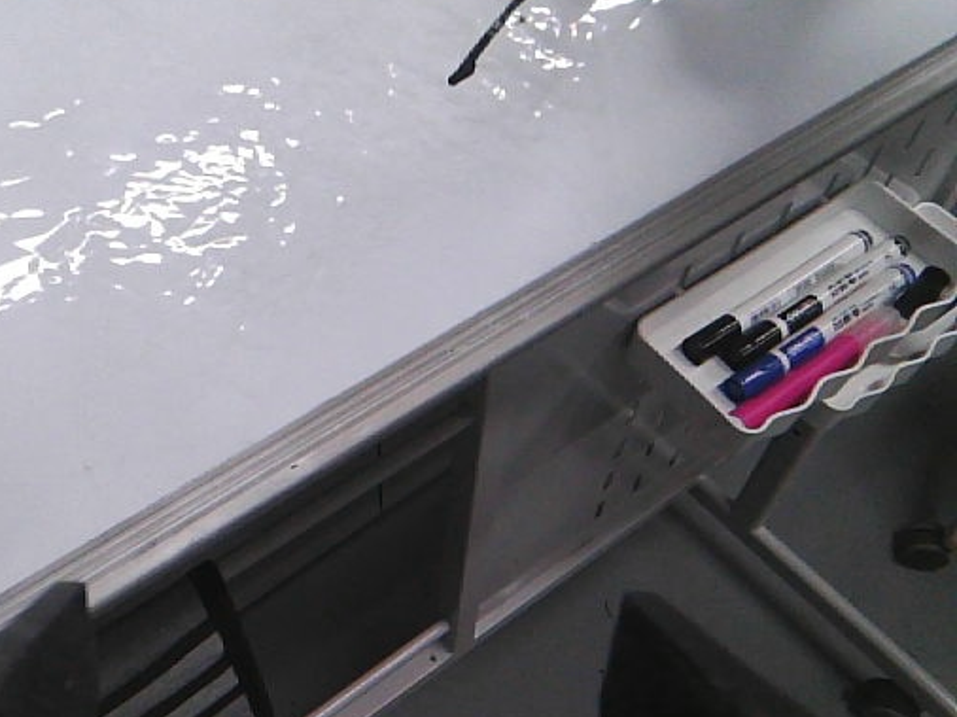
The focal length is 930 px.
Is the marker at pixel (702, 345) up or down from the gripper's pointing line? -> down
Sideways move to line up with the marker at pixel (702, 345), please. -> right: 196 mm
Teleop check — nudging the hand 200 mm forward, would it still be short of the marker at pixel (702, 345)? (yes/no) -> yes
